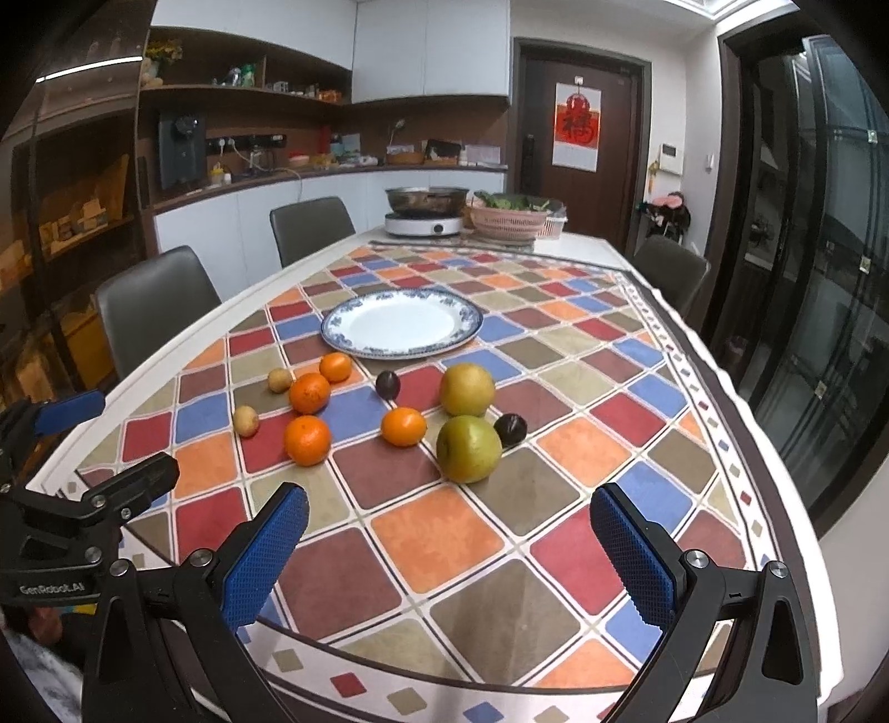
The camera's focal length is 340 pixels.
Taking error as where the robot ended minus where it should be, in image x increasing rightward: if it should be at the small tan fruit near column 245, row 417 but ended at the green fruit near column 467, row 445, is the error positive or negative?

Positive

To correct an aim that landed on the green fruit near column 467, row 445 when the small tan fruit near column 245, row 417 was the target, which way in the image should it move, left or right?

Left

